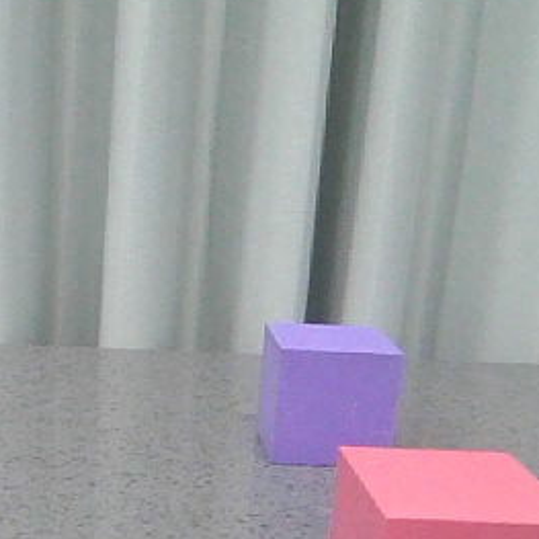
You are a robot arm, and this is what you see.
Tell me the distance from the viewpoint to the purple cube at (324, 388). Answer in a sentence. It's about 49.4 centimeters away.
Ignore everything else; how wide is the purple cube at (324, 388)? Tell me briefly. Maybe 6.9 centimeters.
